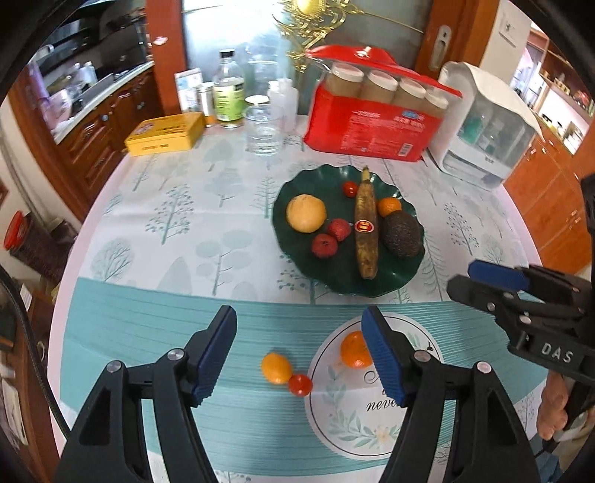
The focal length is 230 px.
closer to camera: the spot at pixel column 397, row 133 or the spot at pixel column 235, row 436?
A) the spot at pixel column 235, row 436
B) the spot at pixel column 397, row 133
A
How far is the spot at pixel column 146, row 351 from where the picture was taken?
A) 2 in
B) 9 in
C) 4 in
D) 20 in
B
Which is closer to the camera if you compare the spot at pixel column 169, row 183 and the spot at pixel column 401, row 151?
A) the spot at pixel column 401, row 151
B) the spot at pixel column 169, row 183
B
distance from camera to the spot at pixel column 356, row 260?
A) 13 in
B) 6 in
A
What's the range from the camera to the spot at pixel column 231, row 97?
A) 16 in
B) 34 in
A
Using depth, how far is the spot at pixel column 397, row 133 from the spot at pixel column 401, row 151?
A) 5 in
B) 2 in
B
